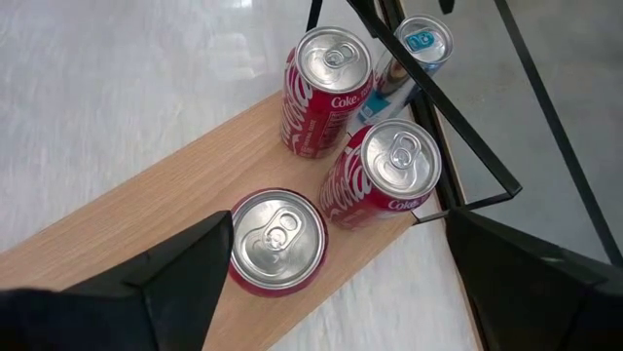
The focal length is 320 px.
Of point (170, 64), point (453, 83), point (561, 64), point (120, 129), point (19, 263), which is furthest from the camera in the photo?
point (561, 64)

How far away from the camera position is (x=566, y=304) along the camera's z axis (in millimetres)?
63

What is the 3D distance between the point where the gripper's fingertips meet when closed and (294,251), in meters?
0.07

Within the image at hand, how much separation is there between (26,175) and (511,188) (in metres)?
0.44

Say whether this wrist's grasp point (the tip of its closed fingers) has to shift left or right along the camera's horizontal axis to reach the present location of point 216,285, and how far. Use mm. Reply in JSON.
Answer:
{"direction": "left", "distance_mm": 37}

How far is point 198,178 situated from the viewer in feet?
0.99

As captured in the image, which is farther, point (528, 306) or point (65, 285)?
point (65, 285)

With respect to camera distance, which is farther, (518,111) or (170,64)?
(518,111)

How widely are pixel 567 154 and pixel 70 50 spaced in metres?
1.84

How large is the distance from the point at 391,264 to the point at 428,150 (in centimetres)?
18.6

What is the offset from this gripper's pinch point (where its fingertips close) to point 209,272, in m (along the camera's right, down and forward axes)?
(-0.037, 0.007, -0.024)

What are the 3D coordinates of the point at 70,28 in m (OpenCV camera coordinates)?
(-0.287, -0.178, 0.376)

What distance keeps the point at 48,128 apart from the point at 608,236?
1916mm

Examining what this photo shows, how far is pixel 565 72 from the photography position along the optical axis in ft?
5.27

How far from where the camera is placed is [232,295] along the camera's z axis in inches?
10.90

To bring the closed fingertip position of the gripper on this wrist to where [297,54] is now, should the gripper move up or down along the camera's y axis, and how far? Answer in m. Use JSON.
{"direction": "up", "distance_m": 0.100}

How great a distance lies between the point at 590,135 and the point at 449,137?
164.1cm

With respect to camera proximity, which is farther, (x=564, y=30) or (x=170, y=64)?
(x=564, y=30)

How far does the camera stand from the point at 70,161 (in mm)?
332

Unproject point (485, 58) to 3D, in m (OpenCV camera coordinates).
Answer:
(0.880, -0.586, 1.547)

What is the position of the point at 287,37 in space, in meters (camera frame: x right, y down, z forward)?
(-0.027, -0.186, 0.421)

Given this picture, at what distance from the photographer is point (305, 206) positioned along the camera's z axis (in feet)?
0.60

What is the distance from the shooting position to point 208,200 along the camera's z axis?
297 millimetres

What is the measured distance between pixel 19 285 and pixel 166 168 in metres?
0.15

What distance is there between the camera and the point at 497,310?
3.25 inches

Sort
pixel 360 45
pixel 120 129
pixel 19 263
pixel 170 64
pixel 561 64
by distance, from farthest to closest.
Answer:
1. pixel 561 64
2. pixel 170 64
3. pixel 120 129
4. pixel 19 263
5. pixel 360 45

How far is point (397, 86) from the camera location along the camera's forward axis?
12.83 inches
